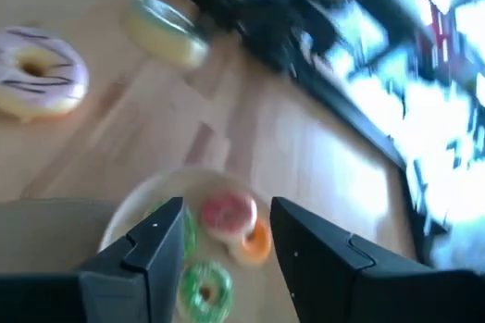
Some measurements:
Input: Which side of the yellow donut @ (158, 28), right or left from the camera's view, is nearer to the white donut @ (29, 71) for a hand to reach in?
A) right
B) left
Output: B
Input: Two claims: the yellow donut @ (158, 28) is to the left of the white donut @ (29, 71), or the yellow donut @ (158, 28) is to the right of the white donut @ (29, 71), from the camera's view. Which direction appears in the true claim: right or left?
A) left
B) right
Output: B
